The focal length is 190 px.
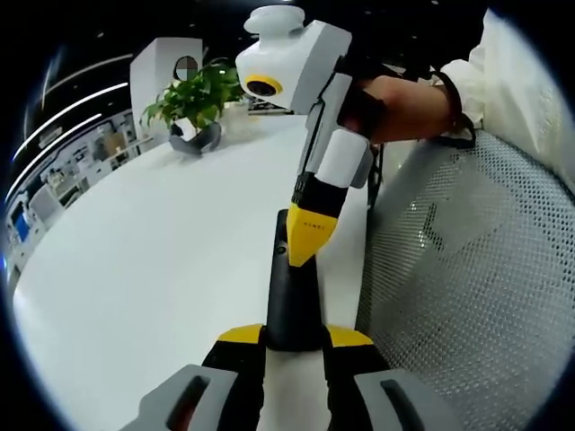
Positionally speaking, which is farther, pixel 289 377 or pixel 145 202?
pixel 145 202

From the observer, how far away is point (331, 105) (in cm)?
9.2

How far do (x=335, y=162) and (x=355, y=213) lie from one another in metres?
0.149

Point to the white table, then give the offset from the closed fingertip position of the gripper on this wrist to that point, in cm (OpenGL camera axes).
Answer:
[162,260], offset (-14.9, 1.6, -4.7)

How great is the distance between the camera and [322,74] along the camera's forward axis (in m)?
0.088

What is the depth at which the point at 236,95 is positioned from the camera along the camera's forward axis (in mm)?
499

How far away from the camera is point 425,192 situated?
15.1 centimetres

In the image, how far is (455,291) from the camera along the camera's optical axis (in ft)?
0.291

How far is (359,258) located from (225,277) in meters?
0.129

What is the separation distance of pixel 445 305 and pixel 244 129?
659 millimetres

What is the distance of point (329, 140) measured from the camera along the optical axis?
0.309ft

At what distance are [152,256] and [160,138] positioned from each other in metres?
2.615

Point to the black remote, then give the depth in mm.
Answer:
[292,296], 119 mm

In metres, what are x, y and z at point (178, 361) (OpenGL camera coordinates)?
(-0.088, -0.097, -0.095)

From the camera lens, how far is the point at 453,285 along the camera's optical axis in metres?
0.093

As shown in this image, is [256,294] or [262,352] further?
[256,294]

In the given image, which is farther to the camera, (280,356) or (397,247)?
(397,247)

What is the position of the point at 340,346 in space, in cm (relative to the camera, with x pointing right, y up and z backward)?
(2.1, -5.7, -8.0)

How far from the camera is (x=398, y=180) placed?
0.644 feet
